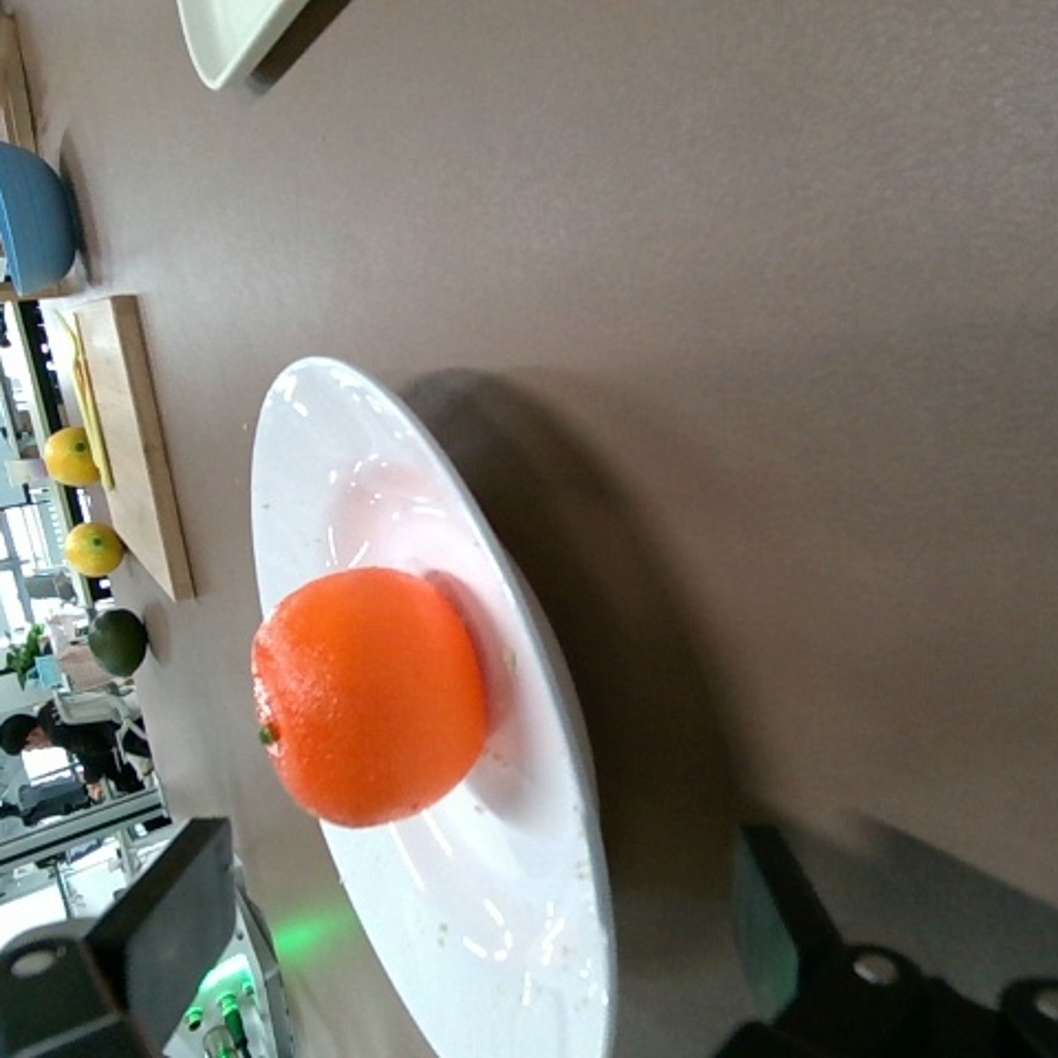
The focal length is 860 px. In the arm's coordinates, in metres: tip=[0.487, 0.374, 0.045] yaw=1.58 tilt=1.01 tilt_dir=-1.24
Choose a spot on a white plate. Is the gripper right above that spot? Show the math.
White plate: at (481, 893)
Where the gripper would land: (681, 752)
Offset right in the picture ≈ -0.076 m
Offset up in the picture ≈ -0.097 m
Picture right, in the arm's axes = (cos(yaw), sin(yaw)) = (cos(1.58), sin(1.58)) = (-0.009, 1.000)
Picture up, in the arm's axes = (-sin(yaw), cos(yaw)) = (-1.000, -0.009)
Move = offset right × picture right + offset up × picture up = -0.076 × (-0.009, 1.000) + (-0.097) × (-1.000, -0.009) = (0.098, -0.075) m
Goal = tip + move = (0.487, 0.374) + (0.098, -0.075) = (0.585, 0.299) m
Length of the move = √(0.098² + (-0.075)²) = 0.123 m
Lined up (within 0.02 m)? 0.123 ≥ 0.02, so no
